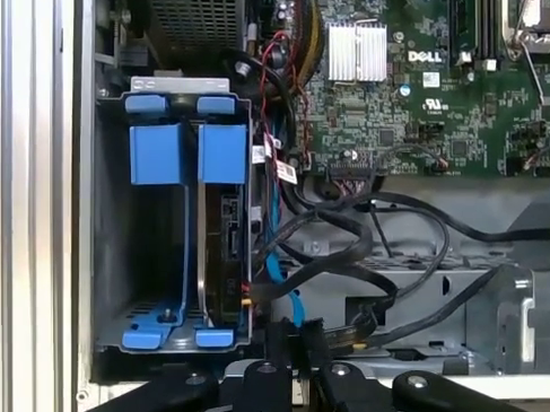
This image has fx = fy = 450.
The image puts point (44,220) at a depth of 33 cm.
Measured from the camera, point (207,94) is 20 cm away.
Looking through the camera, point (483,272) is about 27 cm away.
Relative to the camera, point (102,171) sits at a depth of 21 cm.
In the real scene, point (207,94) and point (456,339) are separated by 20 cm, point to point.
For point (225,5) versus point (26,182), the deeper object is point (26,182).
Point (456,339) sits 27 cm from the camera.
